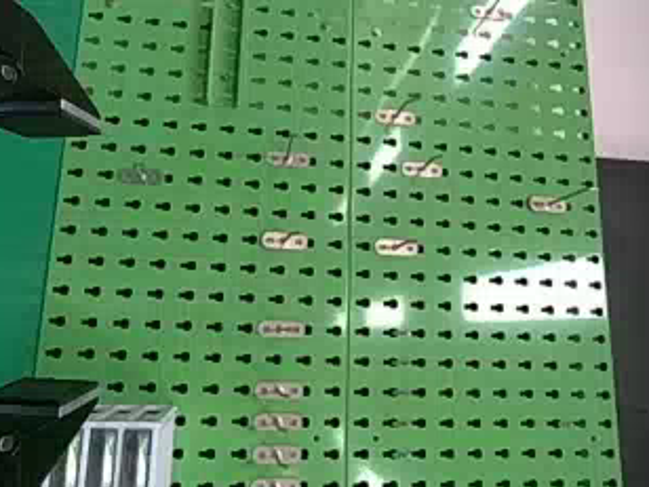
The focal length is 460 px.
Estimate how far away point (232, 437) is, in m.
0.72
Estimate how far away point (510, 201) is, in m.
0.85
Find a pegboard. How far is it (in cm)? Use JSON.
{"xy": [333, 289], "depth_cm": 78.5}
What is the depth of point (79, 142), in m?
0.77
